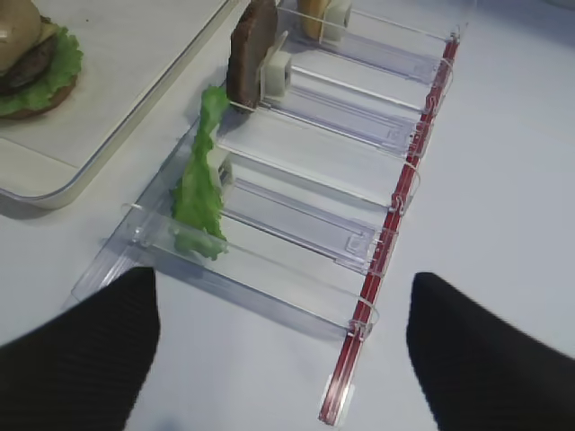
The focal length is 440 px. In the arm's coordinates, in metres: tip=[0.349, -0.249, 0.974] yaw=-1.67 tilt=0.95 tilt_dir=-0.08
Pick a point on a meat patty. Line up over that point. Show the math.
Meat patty: at (27, 73)
Where the gripper would land: (291, 397)
Gap right in the image ~ -0.210 m
Gap up in the image ~ 0.230 m
Image right, in the arm's axes = (cos(yaw), sin(yaw)) = (cos(-1.67), sin(-1.67)) = (-0.099, -0.995)
Image up, in the arm's axes = (-sin(yaw), cos(yaw)) = (0.995, -0.099)
Move = gap right * image right + gap up * image up = -0.210 * (-0.099, -0.995) + 0.230 * (0.995, -0.099) = (0.250, 0.186) m
New position = tip + move = (0.349, -0.249) + (0.250, 0.186) = (0.599, -0.063) m
Length of the move = sqrt(0.250**2 + 0.186**2) = 0.312 m
Already lined up (within 0.02 m)? 0.312 >= 0.02, so no
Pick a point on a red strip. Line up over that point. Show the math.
Red strip: at (395, 216)
Where the gripper would land: (291, 397)
Gap right in the image ~ 0.082 m
Gap up in the image ~ 0.132 m
Image right, in the arm's axes = (cos(yaw), sin(yaw)) = (cos(-1.67), sin(-1.67)) = (-0.099, -0.995)
Image up, in the arm's axes = (-sin(yaw), cos(yaw)) = (0.995, -0.099)
Move = gap right * image right + gap up * image up = 0.082 * (-0.099, -0.995) + 0.132 * (0.995, -0.099) = (0.123, -0.095) m
New position = tip + move = (0.349, -0.249) + (0.123, -0.095) = (0.472, -0.344) m
Length of the move = sqrt(0.123**2 + (-0.095)**2) = 0.155 m
Already lined up (within 0.02 m)? 0.155 >= 0.02, so no
